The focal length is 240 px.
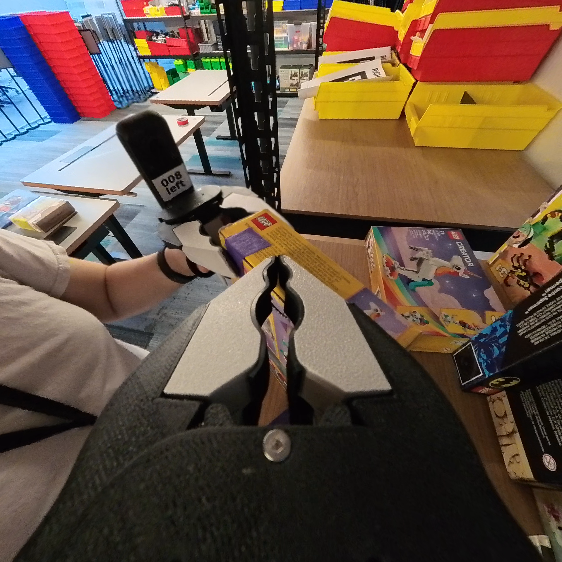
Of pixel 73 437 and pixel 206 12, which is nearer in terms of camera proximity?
pixel 73 437

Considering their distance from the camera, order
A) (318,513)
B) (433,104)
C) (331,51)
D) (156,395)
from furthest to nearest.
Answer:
1. (331,51)
2. (433,104)
3. (156,395)
4. (318,513)

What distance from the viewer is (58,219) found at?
4.157 ft

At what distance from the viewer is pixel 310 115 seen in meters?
0.833

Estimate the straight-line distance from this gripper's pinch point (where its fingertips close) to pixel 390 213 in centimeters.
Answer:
41.9

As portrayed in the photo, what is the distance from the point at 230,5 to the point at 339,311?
1.021 ft

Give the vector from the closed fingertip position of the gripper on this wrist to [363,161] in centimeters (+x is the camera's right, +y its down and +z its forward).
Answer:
(21.7, -30.0, 46.5)

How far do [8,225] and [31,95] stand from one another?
5.332 metres

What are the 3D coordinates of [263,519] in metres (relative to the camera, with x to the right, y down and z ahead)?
(-0.003, 0.041, 0.041)

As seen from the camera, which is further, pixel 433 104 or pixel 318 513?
pixel 433 104

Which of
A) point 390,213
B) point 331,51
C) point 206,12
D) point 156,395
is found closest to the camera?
point 156,395

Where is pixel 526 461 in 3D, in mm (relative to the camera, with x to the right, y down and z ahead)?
(221, 162, 212)

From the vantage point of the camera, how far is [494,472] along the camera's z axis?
0.760 ft

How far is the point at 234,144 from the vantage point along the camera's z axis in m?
3.496

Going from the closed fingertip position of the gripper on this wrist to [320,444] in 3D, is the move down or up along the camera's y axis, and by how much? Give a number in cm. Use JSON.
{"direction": "down", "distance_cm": 4.8}

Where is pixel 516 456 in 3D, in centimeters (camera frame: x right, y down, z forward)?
(22.2, 16.6, 22.2)

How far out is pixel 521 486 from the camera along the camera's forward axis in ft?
0.735

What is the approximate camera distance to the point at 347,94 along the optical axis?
73.8cm

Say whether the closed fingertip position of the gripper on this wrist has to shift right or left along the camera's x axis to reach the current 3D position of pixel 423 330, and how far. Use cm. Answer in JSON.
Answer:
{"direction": "right", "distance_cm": 16.8}

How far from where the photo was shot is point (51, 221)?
4.083 ft

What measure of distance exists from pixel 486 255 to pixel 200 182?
3005mm

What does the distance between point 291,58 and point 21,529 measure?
626.0cm

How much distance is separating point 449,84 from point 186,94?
8.674 feet

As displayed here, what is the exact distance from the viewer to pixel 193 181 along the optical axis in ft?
9.460

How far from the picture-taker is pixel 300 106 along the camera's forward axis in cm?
426.6

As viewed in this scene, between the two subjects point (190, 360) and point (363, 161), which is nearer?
point (190, 360)

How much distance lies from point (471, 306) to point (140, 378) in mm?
356
